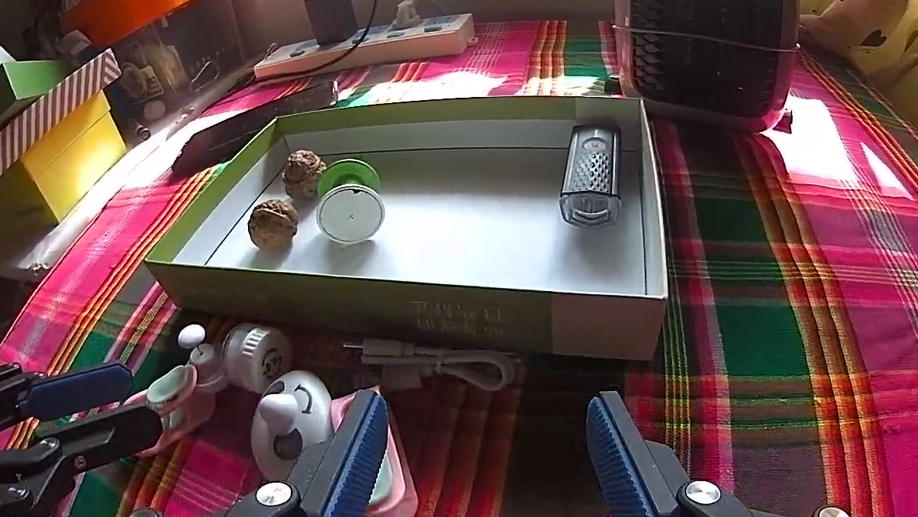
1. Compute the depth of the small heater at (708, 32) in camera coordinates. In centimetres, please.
22.3
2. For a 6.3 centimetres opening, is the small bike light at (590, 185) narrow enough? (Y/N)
Y
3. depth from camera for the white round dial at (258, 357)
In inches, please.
6.4
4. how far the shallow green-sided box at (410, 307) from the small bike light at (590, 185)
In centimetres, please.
9.7
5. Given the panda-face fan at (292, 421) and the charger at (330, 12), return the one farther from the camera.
charger
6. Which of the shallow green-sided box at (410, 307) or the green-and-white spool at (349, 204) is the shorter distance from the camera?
shallow green-sided box
